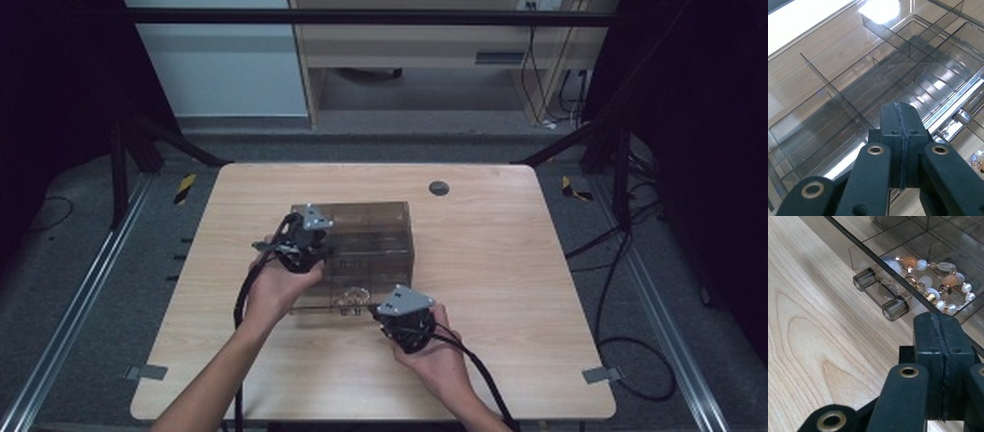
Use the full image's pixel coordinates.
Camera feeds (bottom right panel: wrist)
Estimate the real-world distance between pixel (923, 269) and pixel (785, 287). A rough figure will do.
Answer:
11 cm.
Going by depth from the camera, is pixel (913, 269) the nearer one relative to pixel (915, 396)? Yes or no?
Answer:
No.
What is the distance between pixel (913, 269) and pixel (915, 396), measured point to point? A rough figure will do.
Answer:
16 cm.
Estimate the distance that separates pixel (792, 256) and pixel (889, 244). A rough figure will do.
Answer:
8 cm.
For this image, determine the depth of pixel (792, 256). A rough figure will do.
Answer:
22 cm.
